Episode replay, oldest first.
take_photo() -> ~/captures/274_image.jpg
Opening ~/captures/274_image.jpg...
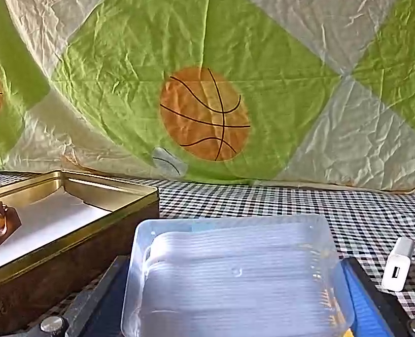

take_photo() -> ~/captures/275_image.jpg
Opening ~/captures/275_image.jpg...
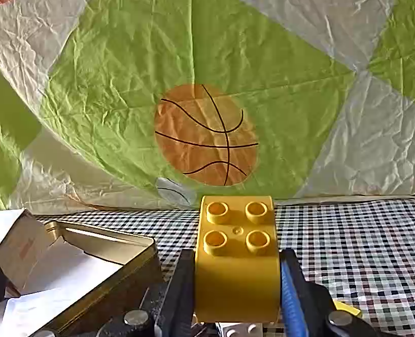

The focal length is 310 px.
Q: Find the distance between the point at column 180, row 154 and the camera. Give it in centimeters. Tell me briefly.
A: Around 47.8 centimeters.
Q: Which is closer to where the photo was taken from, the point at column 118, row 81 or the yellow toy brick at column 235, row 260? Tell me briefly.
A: The yellow toy brick at column 235, row 260 is nearer.
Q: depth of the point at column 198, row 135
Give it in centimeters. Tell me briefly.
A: The point at column 198, row 135 sits about 46.8 centimeters away.
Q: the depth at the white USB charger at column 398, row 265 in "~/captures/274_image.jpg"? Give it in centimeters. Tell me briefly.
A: 23.2 centimeters.
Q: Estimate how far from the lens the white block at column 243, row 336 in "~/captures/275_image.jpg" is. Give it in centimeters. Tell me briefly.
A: It's about 20.7 centimeters away.
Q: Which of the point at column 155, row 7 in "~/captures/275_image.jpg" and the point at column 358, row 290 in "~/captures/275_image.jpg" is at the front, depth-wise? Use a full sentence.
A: The point at column 358, row 290 in "~/captures/275_image.jpg" is the nearer one.
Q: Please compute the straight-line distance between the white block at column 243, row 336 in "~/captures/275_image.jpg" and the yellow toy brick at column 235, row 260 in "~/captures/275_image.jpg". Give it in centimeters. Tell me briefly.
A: Close to 13.5 centimeters.
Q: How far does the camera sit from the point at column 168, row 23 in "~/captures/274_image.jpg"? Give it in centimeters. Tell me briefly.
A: I'd estimate 49.5 centimeters.
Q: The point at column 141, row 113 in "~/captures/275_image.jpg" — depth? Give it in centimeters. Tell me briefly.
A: Estimated at 47.6 centimeters.
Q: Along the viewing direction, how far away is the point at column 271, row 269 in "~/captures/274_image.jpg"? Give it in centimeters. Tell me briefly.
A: Approximately 10.9 centimeters.
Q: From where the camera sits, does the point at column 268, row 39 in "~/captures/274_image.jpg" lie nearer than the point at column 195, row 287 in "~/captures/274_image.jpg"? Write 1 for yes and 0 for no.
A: 0
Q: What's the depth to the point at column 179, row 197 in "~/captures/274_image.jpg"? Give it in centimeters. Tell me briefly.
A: About 49.5 centimeters.
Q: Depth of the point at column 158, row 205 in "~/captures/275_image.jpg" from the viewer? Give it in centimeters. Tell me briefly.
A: Estimated at 54.4 centimeters.
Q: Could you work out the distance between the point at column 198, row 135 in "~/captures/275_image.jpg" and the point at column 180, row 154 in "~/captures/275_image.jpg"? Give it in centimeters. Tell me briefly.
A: Around 4.1 centimeters, point to point.
